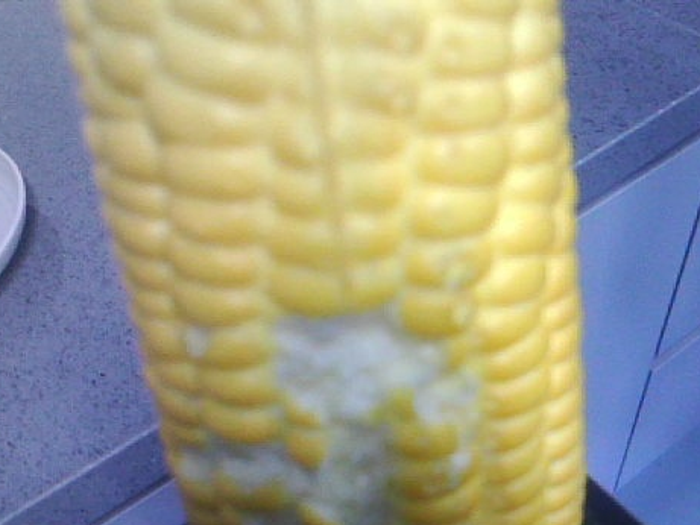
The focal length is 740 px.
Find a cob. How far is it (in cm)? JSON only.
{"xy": [334, 178], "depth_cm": 6.7}
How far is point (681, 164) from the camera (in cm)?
59.7
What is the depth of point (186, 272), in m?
0.072
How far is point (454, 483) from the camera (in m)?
0.079
